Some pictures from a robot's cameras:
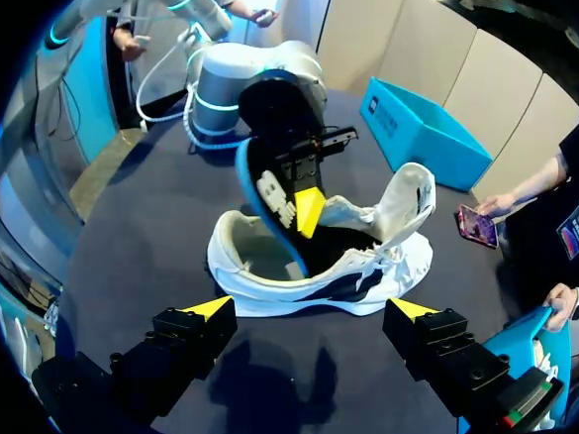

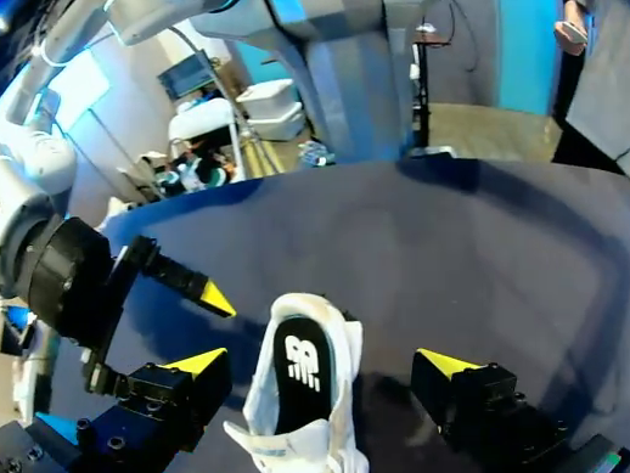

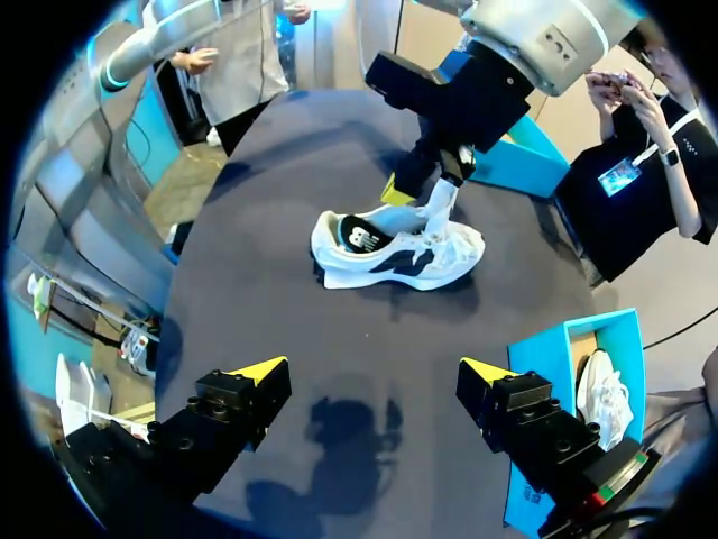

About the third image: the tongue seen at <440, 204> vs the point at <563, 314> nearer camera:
The tongue seen at <440, 204>.
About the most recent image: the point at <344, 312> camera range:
0.362 meters.
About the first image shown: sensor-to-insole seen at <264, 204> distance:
0.143 meters.
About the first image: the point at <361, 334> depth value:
0.216 meters.
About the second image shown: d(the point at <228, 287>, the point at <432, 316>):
0.307 meters.
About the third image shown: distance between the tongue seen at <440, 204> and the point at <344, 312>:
0.212 meters.
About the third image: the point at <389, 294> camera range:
0.381 meters.
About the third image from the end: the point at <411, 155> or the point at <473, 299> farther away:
The point at <411, 155>.
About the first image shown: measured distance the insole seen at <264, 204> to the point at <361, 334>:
0.198 meters.
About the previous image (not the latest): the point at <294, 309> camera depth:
0.220 meters.
